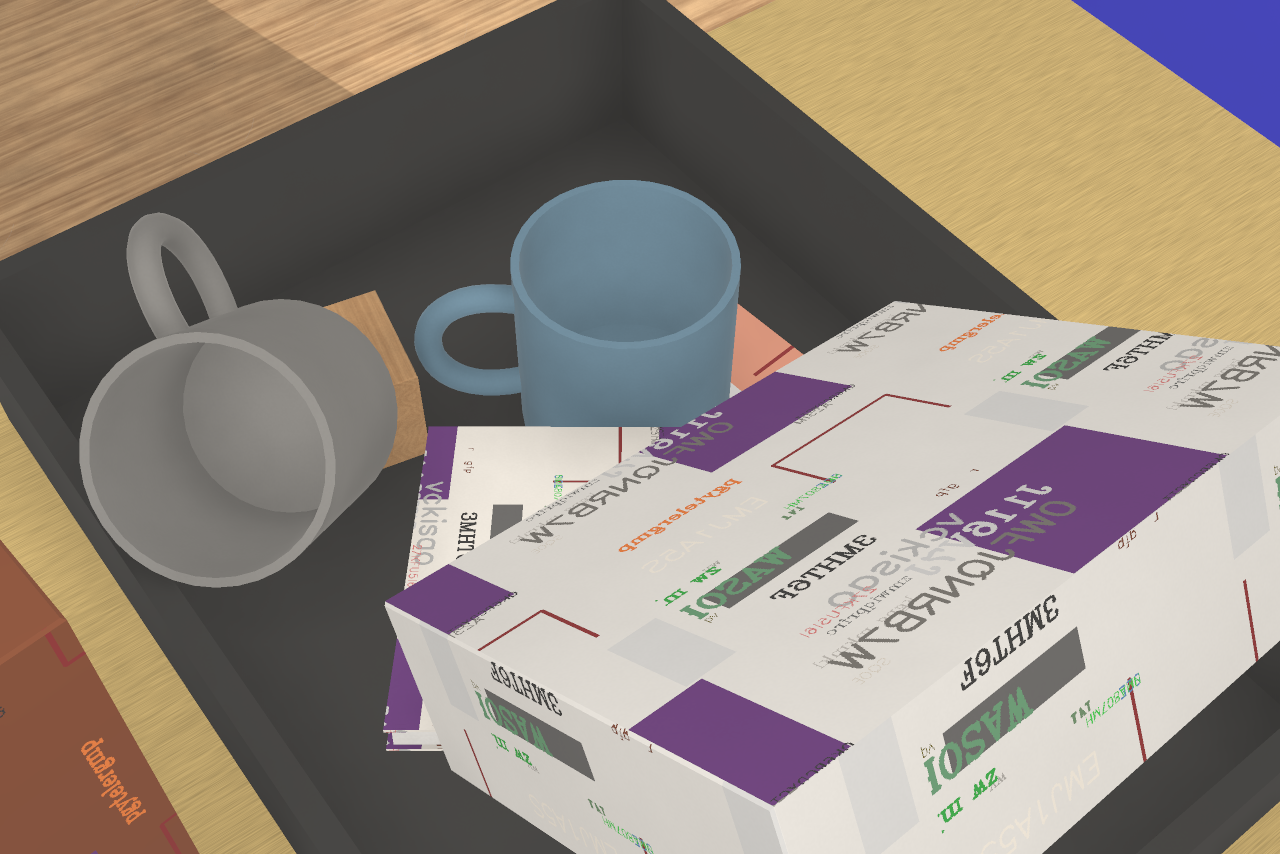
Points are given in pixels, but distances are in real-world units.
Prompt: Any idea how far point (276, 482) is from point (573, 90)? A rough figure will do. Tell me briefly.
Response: My estimate is 23 centimeters.

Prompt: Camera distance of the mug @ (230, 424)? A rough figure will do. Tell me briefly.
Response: I'd estimate 54 centimeters.

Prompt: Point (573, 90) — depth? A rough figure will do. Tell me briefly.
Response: 67 centimeters from the camera.

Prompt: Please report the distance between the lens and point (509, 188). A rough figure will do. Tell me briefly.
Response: I'd say 67 centimeters.

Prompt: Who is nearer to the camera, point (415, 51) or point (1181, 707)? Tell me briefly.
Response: Pretty sure it's point (1181, 707).

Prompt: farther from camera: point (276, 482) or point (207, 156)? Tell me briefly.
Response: Point (207, 156) sits farther back.

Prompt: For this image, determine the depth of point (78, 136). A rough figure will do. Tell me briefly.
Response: Roughly 157 centimeters.

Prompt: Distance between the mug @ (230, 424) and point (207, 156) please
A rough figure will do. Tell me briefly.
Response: About 109 centimeters apart.

